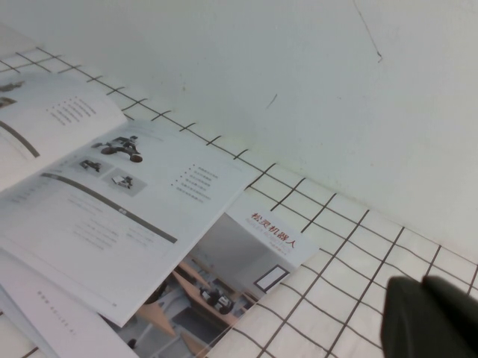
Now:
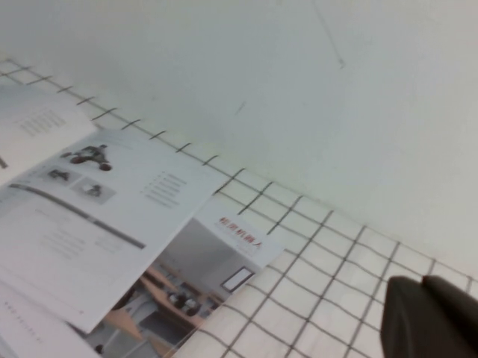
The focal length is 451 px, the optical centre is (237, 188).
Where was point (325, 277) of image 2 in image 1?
[362, 279]
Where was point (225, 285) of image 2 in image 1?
[259, 283]
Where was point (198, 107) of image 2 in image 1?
[230, 100]
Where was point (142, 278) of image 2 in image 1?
[174, 272]
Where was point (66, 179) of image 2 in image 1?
[97, 170]
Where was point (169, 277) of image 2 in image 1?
[201, 273]
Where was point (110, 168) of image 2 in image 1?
[140, 159]
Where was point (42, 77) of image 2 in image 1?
[72, 66]
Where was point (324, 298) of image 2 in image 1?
[362, 302]
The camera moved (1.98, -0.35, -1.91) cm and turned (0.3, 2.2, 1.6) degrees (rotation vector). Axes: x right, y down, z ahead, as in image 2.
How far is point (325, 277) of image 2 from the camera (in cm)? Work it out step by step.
In image 1: (362, 279)
Lens distortion: small
Corrected for the turn = (362, 279) rotated by (-0.3, -2.2, -1.6) degrees = (346, 277)
Parallax in x = 346 − 325 = 21 px
Pixels from centre = 346 − 237 = 109 px
Depth = (focal length × move right − pixels from centre × move ahead) ÷ parallax = (451 × 1.98 − 109 × (-1.91)) ÷ 21 = (892.98 − (-208.19)) ÷ 21 = 1101.17 ÷ 21 = 52.4 cm
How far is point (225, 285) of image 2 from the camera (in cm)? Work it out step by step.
In image 1: (259, 283)
Lens distortion: small
Corrected for the turn = (259, 283) rotated by (-0.3, -2.2, -1.6) degrees = (244, 285)
Parallax in x = 244 − 225 = 19 px
Pixels from centre = 244 − 237 = 7 px
Depth = (focal length × move right − pixels from centre × move ahead) ÷ parallax = (451 × 1.98 − 7 × (-1.91)) ÷ 19 = (892.98 − (-13.37)) ÷ 19 = 906.35 ÷ 19 = 47.7 cm
